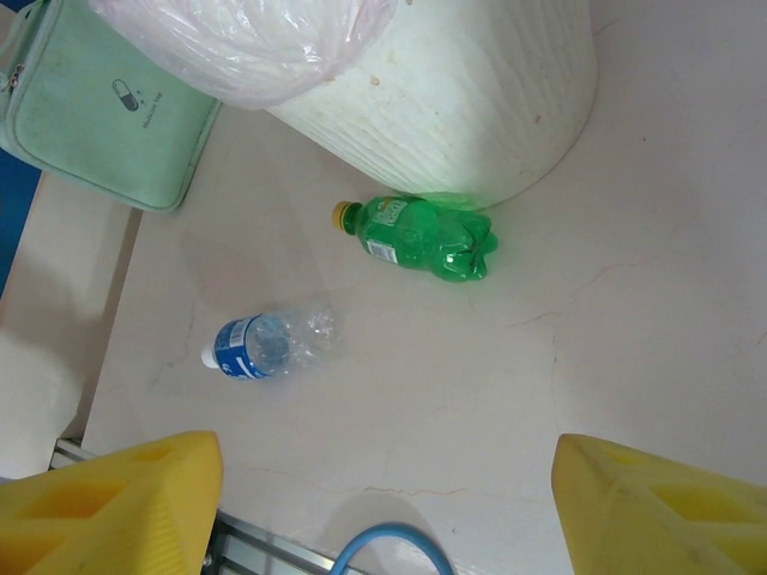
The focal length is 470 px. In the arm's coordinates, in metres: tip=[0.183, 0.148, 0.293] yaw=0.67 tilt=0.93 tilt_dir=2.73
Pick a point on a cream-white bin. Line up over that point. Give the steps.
Cream-white bin: pixel (467, 101)
Going straight down, the gripper lands at: (606, 449)
Error right in the image ~ -0.029 m
Error up in the image ~ 0.198 m
Image right, in the arm's axes = (cos(yaw), sin(yaw)) = (cos(0.67), sin(0.67)) = (0.784, 0.621)
Image up, in the arm's axes = (-sin(yaw), cos(yaw)) = (-0.621, 0.784)
Move = error right * image right + error up * image up = -0.029 * (0.784, 0.621) + 0.198 * (-0.621, 0.784) = (-0.146, 0.137) m
New position = tip + move = (0.183, 0.148) + (-0.146, 0.137) = (0.037, 0.285) m
Length of the move = sqrt((-0.146)**2 + 0.137**2) = 0.200 m
Already lined up (within 0.02 m)? 0.200 >= 0.02, so no
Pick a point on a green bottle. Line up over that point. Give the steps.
Green bottle: pixel (409, 232)
Going straight down, the gripper lands at: (606, 449)
Error right in the image ~ -0.118 m
Error up in the image ~ 0.167 m
Image right, in the arm's axes = (cos(yaw), sin(yaw)) = (cos(0.67), sin(0.67)) = (0.784, 0.621)
Image up, in the arm's axes = (-sin(yaw), cos(yaw)) = (-0.621, 0.784)
Move = error right * image right + error up * image up = -0.118 * (0.784, 0.621) + 0.167 * (-0.621, 0.784) = (-0.196, 0.058) m
New position = tip + move = (0.183, 0.148) + (-0.196, 0.058) = (-0.013, 0.206) m
Length of the move = sqrt((-0.196)**2 + 0.058**2) = 0.204 m
Already lined up (within 0.02 m)? 0.204 >= 0.02, so no
